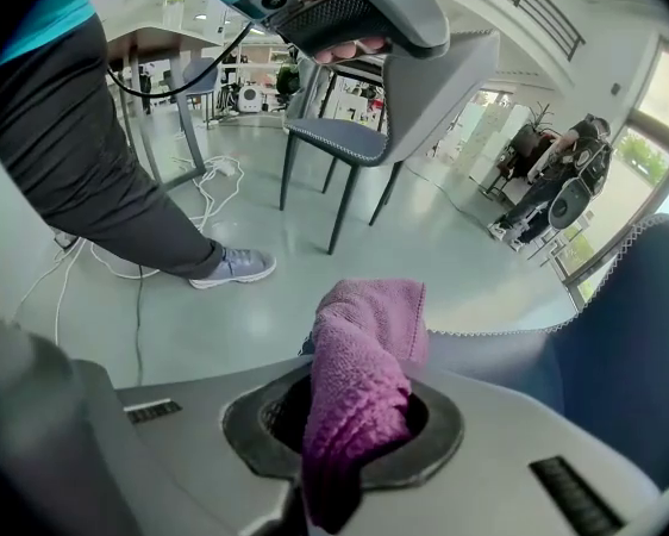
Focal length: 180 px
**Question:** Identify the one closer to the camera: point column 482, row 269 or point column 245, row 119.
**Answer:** Point column 482, row 269.

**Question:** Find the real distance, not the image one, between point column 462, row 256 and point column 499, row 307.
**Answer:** 15.8 in.

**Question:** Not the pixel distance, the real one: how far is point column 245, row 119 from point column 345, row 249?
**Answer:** 97.9 in.

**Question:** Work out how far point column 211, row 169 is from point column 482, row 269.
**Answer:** 76.3 in.

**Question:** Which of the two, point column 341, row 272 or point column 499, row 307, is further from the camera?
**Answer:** Point column 499, row 307.

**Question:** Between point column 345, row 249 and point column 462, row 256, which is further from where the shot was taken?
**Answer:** Point column 462, row 256.

